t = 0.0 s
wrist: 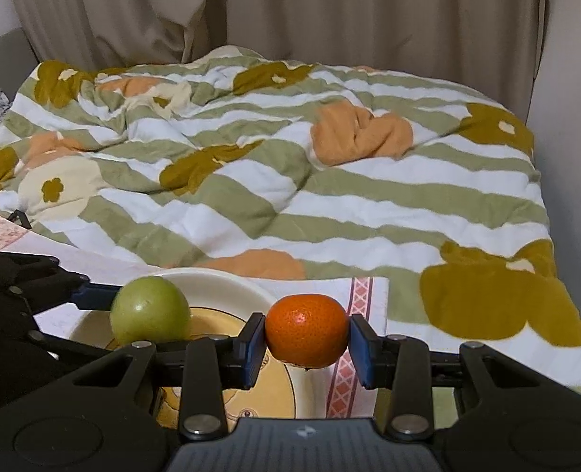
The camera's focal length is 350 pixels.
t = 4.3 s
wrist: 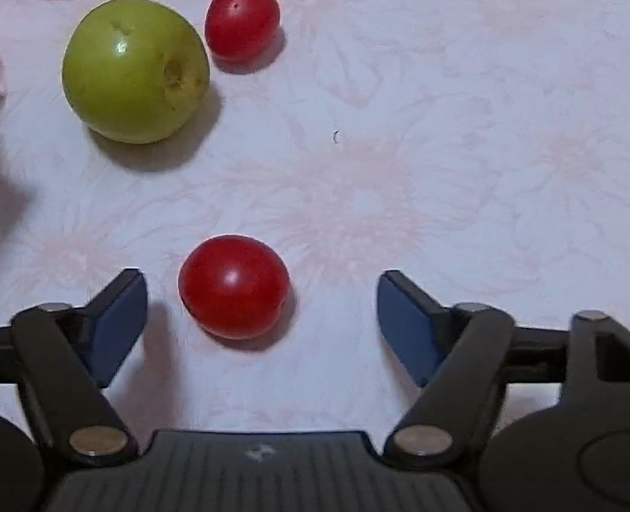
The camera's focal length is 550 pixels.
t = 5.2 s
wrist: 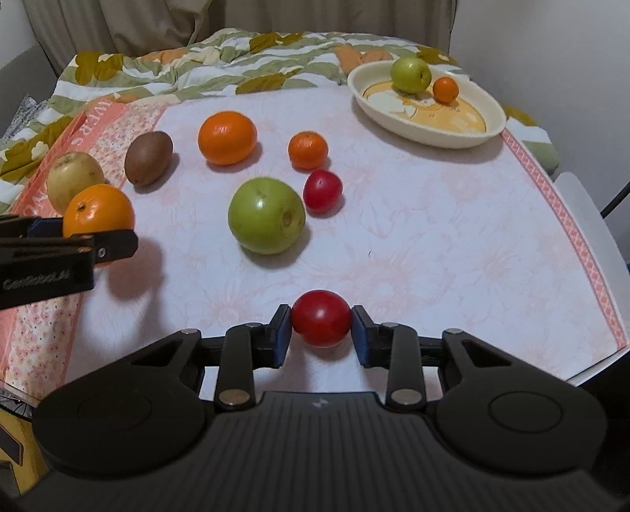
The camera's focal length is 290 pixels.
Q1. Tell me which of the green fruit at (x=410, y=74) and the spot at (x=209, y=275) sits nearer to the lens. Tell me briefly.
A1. That's the spot at (x=209, y=275).

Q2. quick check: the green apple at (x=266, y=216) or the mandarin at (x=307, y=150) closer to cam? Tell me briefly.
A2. The green apple is closest.

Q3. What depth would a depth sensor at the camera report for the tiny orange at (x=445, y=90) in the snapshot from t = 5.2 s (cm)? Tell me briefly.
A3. Depth: 32.4 centimetres.

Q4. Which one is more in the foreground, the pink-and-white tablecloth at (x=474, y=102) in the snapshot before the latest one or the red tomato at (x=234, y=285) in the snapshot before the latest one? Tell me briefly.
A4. Looks like the red tomato.

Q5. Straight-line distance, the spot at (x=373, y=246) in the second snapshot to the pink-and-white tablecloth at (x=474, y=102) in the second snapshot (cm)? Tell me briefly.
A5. About 8.1 centimetres.

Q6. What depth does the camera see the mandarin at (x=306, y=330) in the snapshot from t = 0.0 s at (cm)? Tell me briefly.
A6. Depth: 12.5 centimetres.

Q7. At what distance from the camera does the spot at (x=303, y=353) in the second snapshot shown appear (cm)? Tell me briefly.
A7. About 17.4 centimetres.

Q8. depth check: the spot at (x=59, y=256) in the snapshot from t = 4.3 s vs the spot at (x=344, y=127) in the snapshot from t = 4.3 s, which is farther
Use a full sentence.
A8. I think the spot at (x=344, y=127) in the snapshot from t = 4.3 s.

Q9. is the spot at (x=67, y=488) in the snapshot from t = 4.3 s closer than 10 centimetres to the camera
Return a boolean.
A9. true

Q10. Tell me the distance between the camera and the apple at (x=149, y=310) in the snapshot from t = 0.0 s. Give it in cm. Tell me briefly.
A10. That's 19.7 centimetres.

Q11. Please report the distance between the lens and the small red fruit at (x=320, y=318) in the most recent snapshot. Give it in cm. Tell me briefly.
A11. It's roughly 13.1 centimetres from the lens.

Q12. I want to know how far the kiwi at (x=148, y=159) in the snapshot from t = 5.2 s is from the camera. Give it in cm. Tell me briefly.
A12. Maybe 24.0 centimetres.

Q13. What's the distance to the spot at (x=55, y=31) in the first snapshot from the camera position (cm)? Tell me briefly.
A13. About 116.6 centimetres from the camera.

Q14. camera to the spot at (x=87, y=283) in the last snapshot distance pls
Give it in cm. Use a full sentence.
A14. The camera is 10.1 centimetres from the spot at (x=87, y=283) in the last snapshot.

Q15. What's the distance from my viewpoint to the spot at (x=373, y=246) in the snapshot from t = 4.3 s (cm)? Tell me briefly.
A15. 19.1 centimetres.

